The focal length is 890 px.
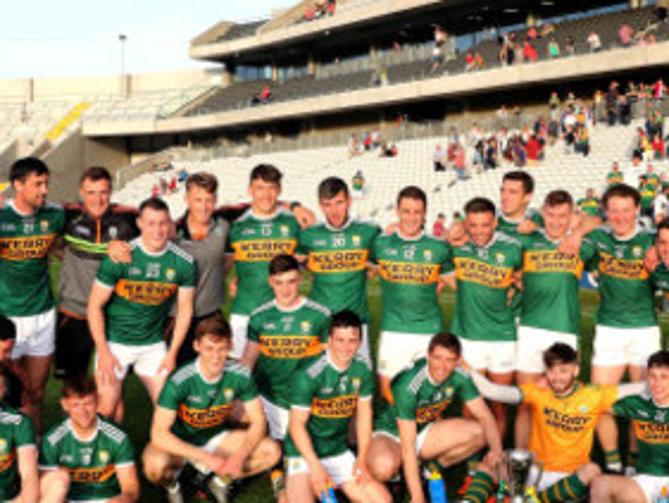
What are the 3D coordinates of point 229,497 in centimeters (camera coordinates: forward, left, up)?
(654, 77, -182)

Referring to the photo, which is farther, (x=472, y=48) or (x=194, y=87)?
(x=194, y=87)

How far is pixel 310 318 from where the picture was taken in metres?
7.00

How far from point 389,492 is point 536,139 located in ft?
86.8

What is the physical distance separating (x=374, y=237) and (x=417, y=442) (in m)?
1.87

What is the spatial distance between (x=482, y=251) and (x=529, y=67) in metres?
30.3

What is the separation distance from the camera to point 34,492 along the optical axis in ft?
17.8

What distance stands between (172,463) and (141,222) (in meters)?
1.96

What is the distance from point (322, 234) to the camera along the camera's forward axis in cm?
767

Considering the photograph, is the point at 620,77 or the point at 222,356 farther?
the point at 620,77

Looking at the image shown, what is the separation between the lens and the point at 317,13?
1968 inches

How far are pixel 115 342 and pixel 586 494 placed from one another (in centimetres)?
394

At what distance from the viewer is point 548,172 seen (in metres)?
29.9

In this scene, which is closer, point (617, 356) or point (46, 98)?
point (617, 356)

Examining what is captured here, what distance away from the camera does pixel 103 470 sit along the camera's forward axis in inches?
227

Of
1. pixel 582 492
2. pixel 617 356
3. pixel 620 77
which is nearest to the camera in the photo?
pixel 582 492

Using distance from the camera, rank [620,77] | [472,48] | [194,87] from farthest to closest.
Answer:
[194,87]
[472,48]
[620,77]

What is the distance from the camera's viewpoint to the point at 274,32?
5125cm

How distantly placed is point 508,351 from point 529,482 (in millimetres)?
1465

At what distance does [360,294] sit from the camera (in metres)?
7.72

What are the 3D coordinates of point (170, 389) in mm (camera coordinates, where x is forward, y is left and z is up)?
(6447, 1189, -1003)

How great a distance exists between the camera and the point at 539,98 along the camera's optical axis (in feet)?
126

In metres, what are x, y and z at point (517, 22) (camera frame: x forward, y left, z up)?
(41.41, -8.40, 10.43)
